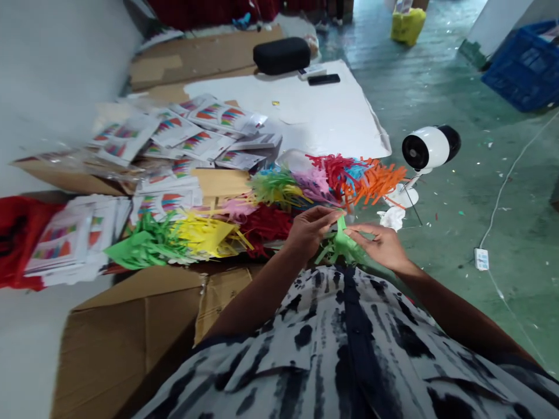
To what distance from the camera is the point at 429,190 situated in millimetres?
1352

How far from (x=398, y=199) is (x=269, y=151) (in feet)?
3.609

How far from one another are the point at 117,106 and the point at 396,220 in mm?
1161

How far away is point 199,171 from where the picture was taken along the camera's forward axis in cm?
70.6

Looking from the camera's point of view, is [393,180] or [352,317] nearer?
[352,317]

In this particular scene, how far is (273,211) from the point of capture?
640 mm

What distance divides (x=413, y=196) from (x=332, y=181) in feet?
3.654

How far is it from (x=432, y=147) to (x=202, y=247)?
112.8 cm

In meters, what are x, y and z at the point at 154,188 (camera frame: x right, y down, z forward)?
(-0.430, -0.102, 0.803)

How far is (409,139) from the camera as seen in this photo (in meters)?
0.744

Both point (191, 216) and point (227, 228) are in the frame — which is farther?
point (191, 216)

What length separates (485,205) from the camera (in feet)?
3.752

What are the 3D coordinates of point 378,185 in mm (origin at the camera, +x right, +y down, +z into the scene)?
(351, -115, 589)

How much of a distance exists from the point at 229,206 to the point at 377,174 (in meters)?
0.539

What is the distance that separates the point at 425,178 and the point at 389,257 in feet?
5.594

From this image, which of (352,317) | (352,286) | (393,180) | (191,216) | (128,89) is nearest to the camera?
(352,317)

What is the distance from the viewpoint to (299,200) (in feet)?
2.111

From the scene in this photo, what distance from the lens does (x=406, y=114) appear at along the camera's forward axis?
1598 mm

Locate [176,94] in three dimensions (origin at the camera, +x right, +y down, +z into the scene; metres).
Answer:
(-0.477, -0.745, 1.064)

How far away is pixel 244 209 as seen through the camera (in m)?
0.663

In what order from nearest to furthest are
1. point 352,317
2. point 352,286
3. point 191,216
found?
point 352,317, point 352,286, point 191,216

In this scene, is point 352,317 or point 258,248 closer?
point 352,317

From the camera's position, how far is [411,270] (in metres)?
0.261
